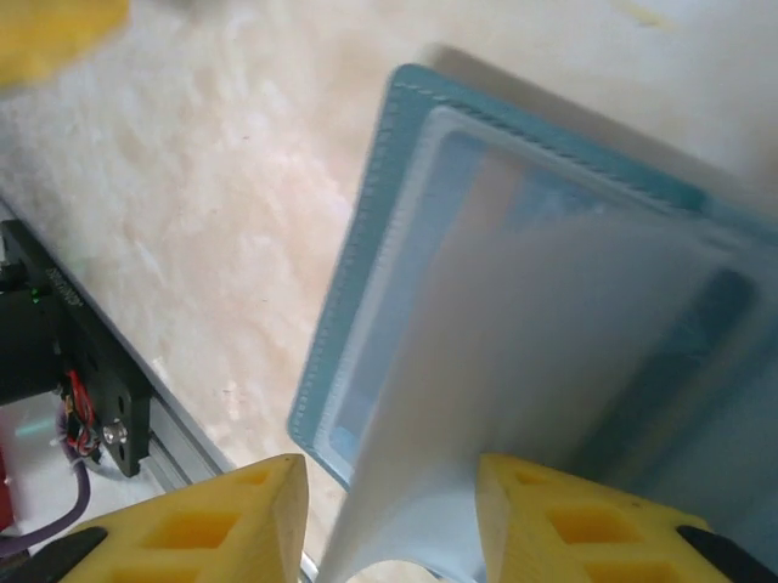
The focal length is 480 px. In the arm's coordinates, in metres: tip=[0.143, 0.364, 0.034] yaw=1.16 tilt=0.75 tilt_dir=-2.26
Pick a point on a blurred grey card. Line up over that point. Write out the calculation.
Blurred grey card: at (523, 401)
Spot straight below the gripper: (426, 453)
Offset right in the picture ≈ 0.018 m
Offset up in the picture ≈ 0.017 m
Picture right, in the arm's axes = (cos(yaw), sin(yaw)) = (cos(1.16), sin(1.16)) = (0.399, 0.917)
Picture up, in the arm's axes = (-sin(yaw), cos(yaw)) = (-0.917, 0.399)
Move = offset right * picture right + offset up * picture up = 0.018 * (0.399, 0.917) + 0.017 * (-0.917, 0.399) = (-0.008, 0.023) m
Goal = tip + move = (0.143, 0.364) + (-0.008, 0.023) = (0.135, 0.387) m
Distance to move = sqrt((-0.008)^2 + 0.023^2) = 0.024 m
Already lined up (within 0.02 m)? 0.024 >= 0.02, so no
